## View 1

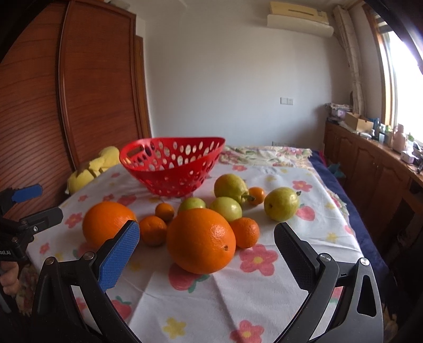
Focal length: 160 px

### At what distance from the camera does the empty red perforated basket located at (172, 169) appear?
About 26.2 cm

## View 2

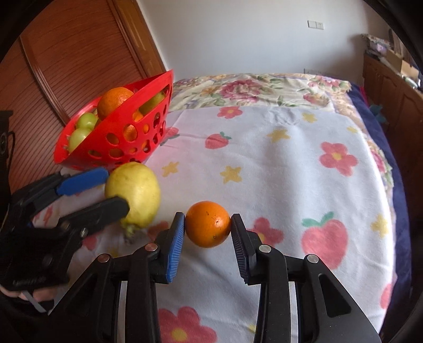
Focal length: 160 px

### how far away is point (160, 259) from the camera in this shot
About 7.1 cm

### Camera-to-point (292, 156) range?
About 16.5 cm

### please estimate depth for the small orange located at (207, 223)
About 10.4 cm

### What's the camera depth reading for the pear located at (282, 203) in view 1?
About 23.1 cm

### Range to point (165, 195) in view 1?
About 33.6 cm

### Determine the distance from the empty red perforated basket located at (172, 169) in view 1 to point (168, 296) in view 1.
About 19.1 cm

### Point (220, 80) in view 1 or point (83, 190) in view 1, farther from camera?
Point (220, 80) in view 1

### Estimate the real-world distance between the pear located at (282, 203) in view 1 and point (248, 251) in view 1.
About 8.9 cm

